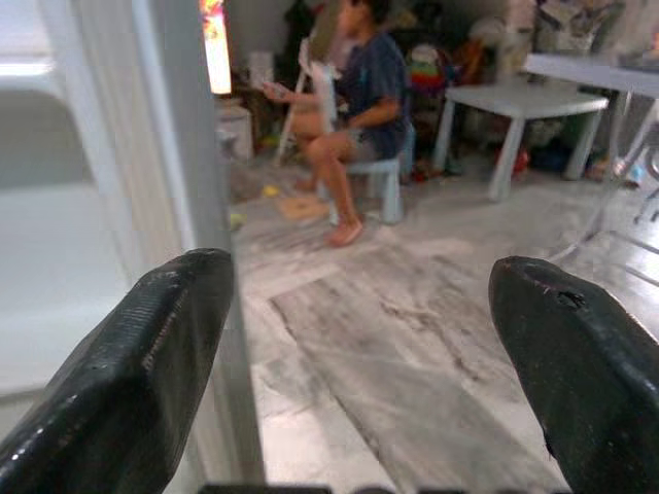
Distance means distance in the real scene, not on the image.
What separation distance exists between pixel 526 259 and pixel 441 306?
130.3 cm

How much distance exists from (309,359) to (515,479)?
547mm

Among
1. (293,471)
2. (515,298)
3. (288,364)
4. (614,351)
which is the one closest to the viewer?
(614,351)

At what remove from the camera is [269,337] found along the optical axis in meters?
1.197

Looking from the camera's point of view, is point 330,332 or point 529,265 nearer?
point 529,265

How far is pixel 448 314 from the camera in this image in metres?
1.324

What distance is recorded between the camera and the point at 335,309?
131.5 centimetres

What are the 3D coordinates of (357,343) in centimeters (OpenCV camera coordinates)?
(7.0, 27.8, 119.2)

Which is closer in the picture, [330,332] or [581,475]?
[581,475]

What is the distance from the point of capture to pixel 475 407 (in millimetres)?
1026

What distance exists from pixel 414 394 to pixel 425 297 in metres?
0.405

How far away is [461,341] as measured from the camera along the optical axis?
1221 millimetres

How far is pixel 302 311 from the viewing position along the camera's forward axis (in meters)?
1.297

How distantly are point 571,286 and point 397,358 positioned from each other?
1122mm

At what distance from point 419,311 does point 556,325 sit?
50.83 inches

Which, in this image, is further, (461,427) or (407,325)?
(407,325)

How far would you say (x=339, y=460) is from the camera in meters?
0.898

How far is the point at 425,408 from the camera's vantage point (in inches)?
40.13

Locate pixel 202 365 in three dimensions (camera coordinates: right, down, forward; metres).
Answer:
(-0.025, 0.023, 0.079)

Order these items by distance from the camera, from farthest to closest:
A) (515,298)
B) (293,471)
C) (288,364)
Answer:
1. (288,364)
2. (293,471)
3. (515,298)

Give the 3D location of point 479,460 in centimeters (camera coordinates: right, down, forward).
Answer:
(31.9, 47.0, 90.9)

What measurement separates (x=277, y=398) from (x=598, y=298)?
1030mm

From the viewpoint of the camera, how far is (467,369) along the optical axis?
1.129 m
